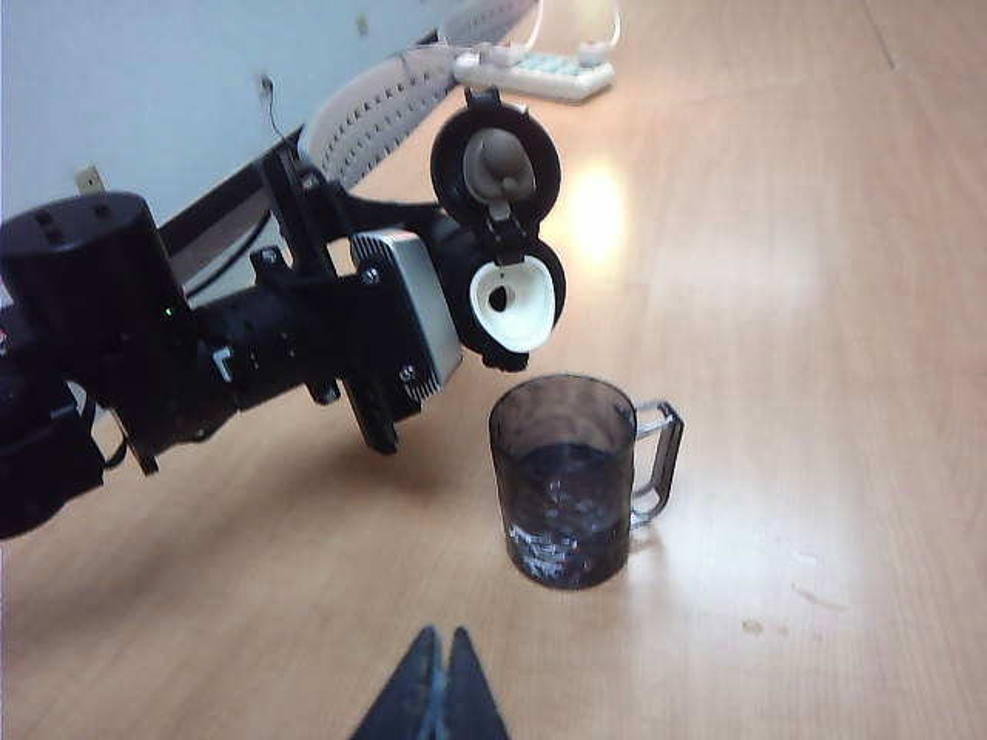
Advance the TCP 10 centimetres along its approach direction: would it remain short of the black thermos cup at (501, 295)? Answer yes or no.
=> Yes.
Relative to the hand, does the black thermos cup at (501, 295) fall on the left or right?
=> Right.
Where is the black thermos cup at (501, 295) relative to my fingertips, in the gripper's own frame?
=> Right: 1.0 centimetres, down: 2.3 centimetres, forward: 24.5 centimetres.
